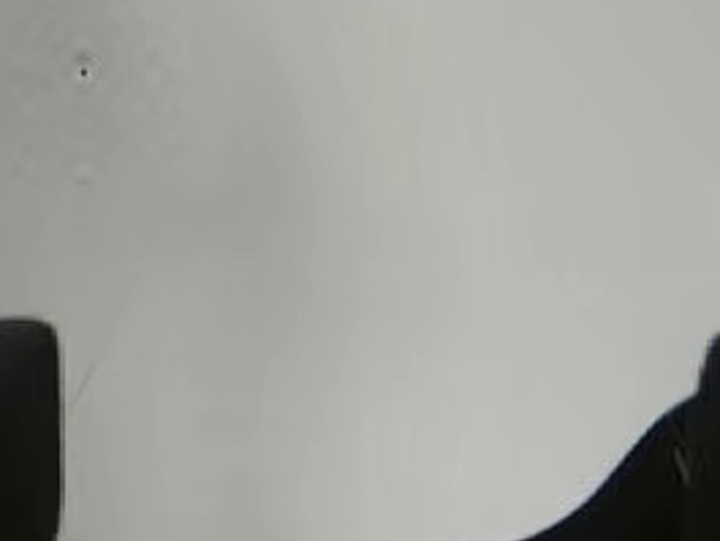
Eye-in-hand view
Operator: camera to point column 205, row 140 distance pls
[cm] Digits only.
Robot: 39
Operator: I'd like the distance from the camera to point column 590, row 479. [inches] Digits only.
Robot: 15
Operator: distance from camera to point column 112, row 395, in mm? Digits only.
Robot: 385
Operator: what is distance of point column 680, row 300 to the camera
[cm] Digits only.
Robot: 39
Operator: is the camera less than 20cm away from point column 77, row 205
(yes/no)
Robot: no
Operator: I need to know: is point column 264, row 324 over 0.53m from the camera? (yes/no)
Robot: no
